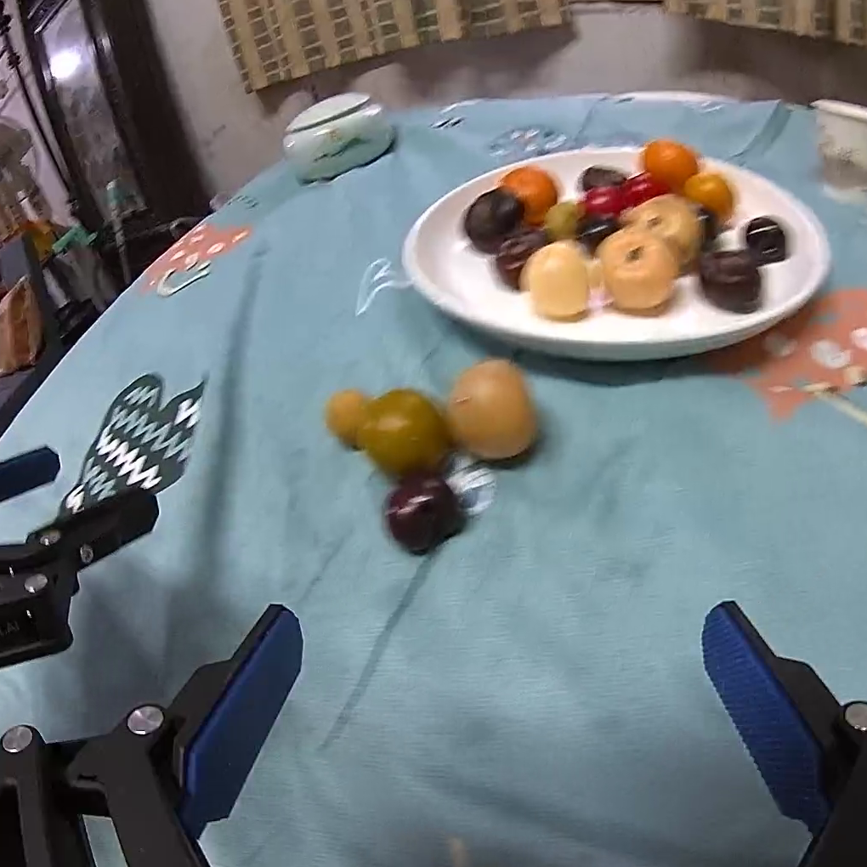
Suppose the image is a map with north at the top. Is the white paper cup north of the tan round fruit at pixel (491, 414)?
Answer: Yes
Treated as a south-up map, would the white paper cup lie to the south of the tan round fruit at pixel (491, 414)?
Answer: Yes
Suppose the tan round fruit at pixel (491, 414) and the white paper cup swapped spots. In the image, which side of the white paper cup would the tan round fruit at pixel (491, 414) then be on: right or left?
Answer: Right
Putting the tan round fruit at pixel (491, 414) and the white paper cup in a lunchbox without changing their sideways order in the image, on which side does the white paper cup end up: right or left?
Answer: Right
